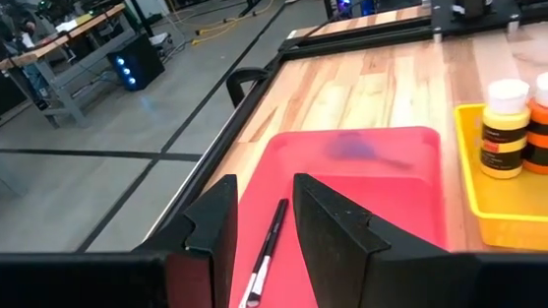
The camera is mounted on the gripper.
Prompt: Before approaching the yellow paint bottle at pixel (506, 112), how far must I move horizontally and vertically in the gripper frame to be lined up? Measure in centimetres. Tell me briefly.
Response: Move the gripper 22.9 cm right and 2.4 cm down.

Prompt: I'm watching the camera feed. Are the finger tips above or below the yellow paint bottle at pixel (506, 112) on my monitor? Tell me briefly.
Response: The finger tips appear below the yellow paint bottle at pixel (506, 112) in the photo.

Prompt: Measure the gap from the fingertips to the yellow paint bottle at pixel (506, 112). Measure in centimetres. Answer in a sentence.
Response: The yellow paint bottle at pixel (506, 112) lies roughly 29.1 cm from the fingertips.

